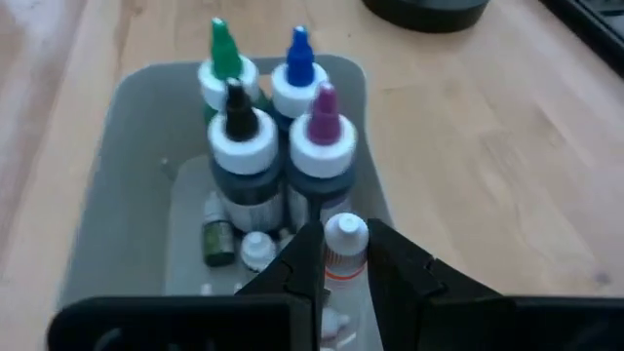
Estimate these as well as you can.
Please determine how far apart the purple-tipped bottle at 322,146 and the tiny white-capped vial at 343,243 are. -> 4.6 centimeters
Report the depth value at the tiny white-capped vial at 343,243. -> 9.3 centimeters
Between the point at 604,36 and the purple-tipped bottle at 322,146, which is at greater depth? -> The point at 604,36
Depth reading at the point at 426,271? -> 6.9 centimeters
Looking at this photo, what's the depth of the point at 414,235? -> 21.8 centimeters
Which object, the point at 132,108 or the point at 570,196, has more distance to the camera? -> The point at 570,196
